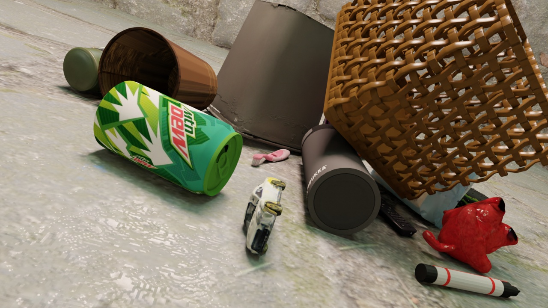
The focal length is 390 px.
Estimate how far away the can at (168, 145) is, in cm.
43.1
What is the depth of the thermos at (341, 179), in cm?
55.6
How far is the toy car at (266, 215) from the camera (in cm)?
38.5
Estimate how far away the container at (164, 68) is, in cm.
63.5
